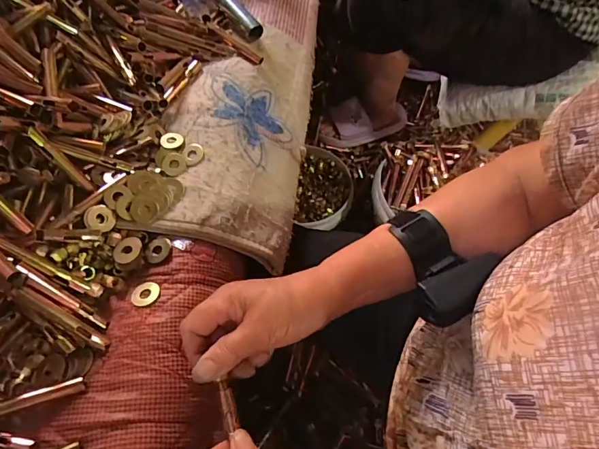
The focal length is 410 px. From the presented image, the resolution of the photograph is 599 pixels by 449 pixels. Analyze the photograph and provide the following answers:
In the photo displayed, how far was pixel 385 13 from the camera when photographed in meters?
0.678

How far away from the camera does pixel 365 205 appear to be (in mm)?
974

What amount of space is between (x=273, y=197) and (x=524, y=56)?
1.960 ft

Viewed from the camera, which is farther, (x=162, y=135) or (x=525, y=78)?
(x=525, y=78)

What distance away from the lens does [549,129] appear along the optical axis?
0.289 meters

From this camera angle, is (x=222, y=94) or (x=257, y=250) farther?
(x=222, y=94)

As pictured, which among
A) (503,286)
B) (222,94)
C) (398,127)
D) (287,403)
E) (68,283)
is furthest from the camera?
(398,127)

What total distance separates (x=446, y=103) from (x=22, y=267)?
0.854 m

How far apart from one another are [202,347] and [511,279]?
22.2cm

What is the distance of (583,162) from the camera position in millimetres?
266

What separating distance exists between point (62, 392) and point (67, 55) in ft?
1.103

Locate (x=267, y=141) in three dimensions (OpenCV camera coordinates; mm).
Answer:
(-37, -97, 473)

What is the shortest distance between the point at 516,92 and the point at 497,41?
13.7cm

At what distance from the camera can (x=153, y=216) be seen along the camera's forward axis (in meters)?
0.385

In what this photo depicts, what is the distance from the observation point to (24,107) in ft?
1.129

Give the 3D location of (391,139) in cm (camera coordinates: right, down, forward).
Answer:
(23.7, -22.0, 104.9)

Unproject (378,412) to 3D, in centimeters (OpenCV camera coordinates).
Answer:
(11.7, 28.0, 60.5)

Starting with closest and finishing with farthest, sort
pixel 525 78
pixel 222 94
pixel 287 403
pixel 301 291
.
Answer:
pixel 301 291 < pixel 222 94 < pixel 287 403 < pixel 525 78

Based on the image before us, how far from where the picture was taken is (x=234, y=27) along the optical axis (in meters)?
0.532

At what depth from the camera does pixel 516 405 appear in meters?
0.235

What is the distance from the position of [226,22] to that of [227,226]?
0.305 metres

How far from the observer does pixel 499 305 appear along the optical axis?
263 millimetres

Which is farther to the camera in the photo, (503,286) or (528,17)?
(528,17)
